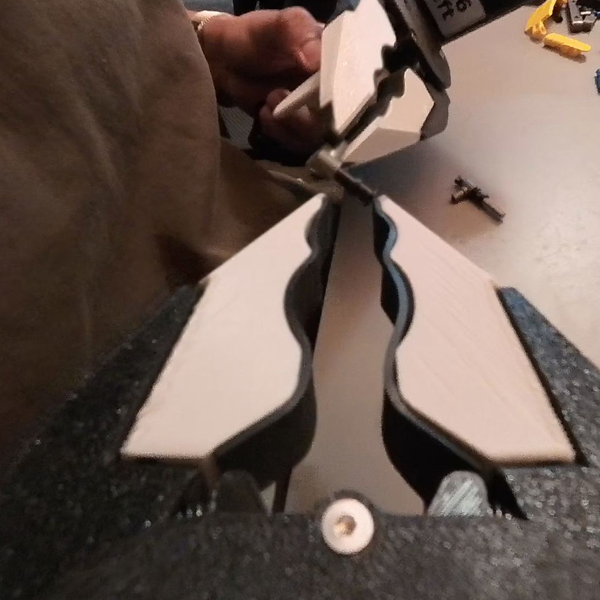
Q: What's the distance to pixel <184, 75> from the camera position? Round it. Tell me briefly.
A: The camera is 21 cm from pixel <184, 75>.
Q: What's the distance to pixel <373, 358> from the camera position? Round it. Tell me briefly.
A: The camera is 20 cm from pixel <373, 358>.
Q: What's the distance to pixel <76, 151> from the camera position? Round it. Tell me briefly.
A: The camera is 16 cm from pixel <76, 151>.
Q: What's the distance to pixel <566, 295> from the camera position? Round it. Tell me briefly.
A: The camera is 20 cm from pixel <566, 295>.
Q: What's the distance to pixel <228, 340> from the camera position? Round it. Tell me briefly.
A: The camera is 9 cm from pixel <228, 340>.
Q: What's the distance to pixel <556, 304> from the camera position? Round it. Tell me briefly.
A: The camera is 20 cm from pixel <556, 304>.
